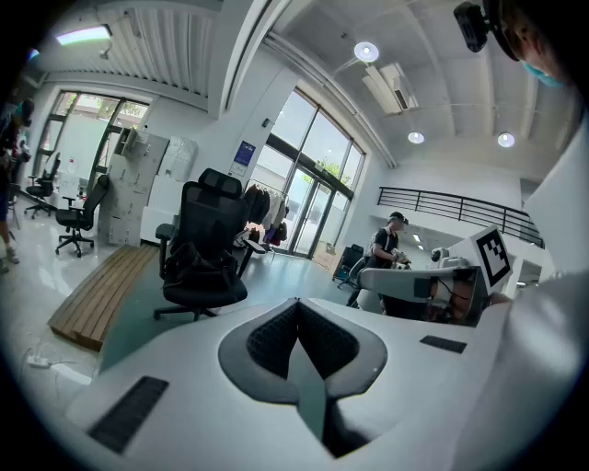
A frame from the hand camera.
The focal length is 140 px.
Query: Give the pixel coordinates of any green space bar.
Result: No green space bar in view, so I can't say.
Query: Please tell me the depth of the chair at x=208, y=225 as seen from the camera. Round it. Tell me briefly.
Result: The chair at x=208, y=225 sits 1.0m from the camera.
Query: Which is further into the scene, the point at x=420, y=178 or the point at x=247, y=270? Use a full sentence.
Result: Looking at the point at x=420, y=178 and the point at x=247, y=270, the one further back is the point at x=420, y=178.
Query: How far away from the viewer does the point at x=335, y=242 sit? Round it. Tell me briefly.
Result: The point at x=335, y=242 sits 4.9m from the camera.
